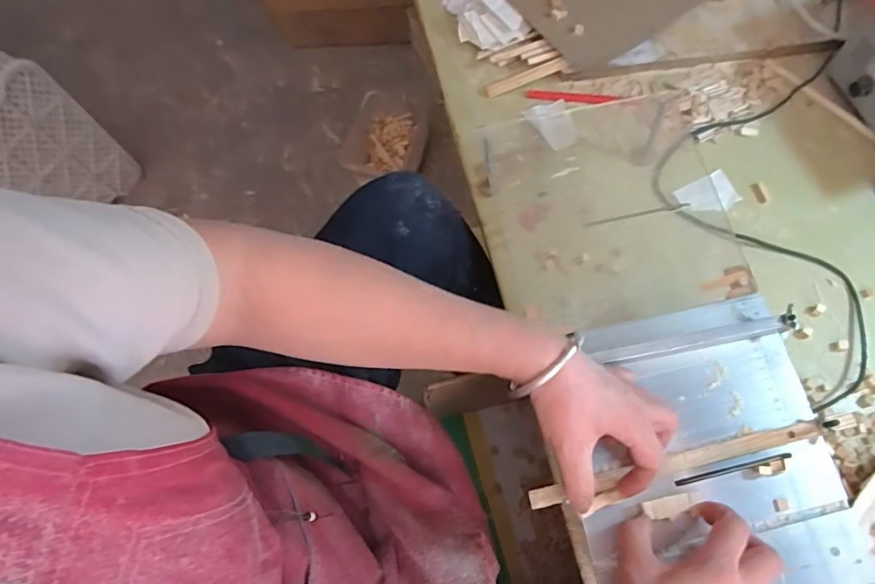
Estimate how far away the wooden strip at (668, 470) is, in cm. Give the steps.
Edge pixels: (531, 507), (822, 431)
True size ≈ 25.7 cm
Apparent size = √((822 - 531)² + (507 - 431)²) = 301 px
Focal length ≈ 500 px
Distance = focal length × true size / apparent size = 500 × 25.7 / 301 = 42.7 cm
